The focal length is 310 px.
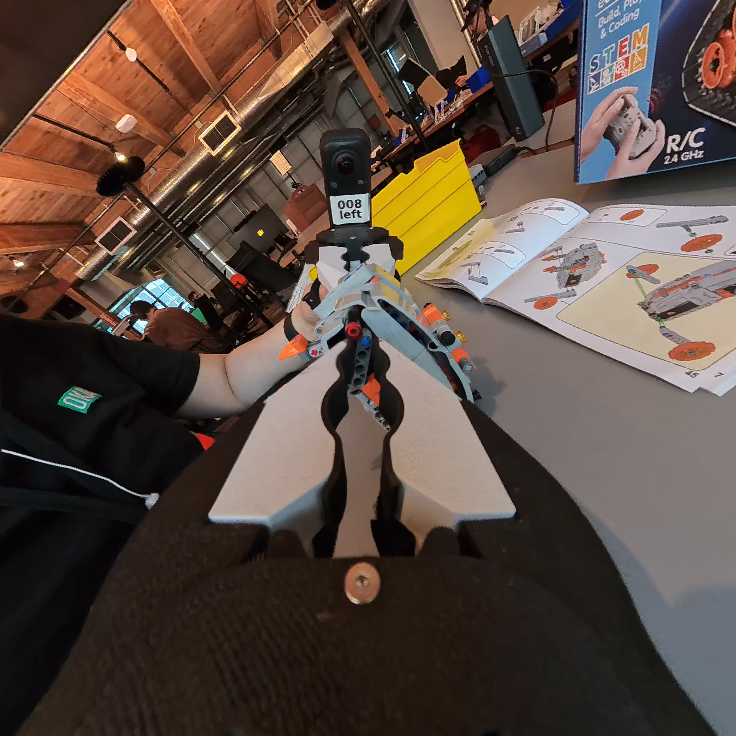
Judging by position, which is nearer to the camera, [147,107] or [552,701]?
[552,701]

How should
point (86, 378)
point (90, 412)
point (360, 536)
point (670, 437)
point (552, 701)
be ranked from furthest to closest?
1. point (86, 378)
2. point (90, 412)
3. point (360, 536)
4. point (670, 437)
5. point (552, 701)

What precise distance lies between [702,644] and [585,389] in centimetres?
10.8

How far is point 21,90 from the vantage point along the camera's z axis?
2228 millimetres

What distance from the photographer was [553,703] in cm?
3.9

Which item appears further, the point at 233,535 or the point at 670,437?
the point at 670,437

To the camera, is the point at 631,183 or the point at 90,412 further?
the point at 90,412

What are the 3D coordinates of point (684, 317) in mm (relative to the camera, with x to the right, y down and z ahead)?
(167, -27, 163)

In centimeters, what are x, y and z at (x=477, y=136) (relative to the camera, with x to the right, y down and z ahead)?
(113.6, -240.1, 320.5)

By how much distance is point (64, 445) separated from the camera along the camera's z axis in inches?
10.67

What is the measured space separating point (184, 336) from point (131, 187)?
1219mm

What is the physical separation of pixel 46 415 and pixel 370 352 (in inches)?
12.61

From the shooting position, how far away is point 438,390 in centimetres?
9.9

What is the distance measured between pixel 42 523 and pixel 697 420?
40.7 cm

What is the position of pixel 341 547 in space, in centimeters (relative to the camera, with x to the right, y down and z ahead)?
(-1.7, 11.8, 20.3)

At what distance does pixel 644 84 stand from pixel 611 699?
344mm

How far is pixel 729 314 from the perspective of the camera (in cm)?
14.9

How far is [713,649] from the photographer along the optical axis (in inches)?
3.57

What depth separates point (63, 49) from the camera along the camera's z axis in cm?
219.6

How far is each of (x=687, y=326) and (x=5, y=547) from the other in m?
0.438

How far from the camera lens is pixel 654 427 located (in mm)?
138

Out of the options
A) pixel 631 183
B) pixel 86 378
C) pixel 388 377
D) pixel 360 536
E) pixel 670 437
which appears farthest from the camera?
pixel 86 378

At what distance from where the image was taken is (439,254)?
0.465 meters
